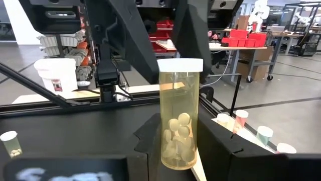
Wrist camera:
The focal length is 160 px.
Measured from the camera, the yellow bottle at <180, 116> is 9.0 cm away.
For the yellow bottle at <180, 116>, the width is 2.1 cm.
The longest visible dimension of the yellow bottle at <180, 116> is 6.2 cm.
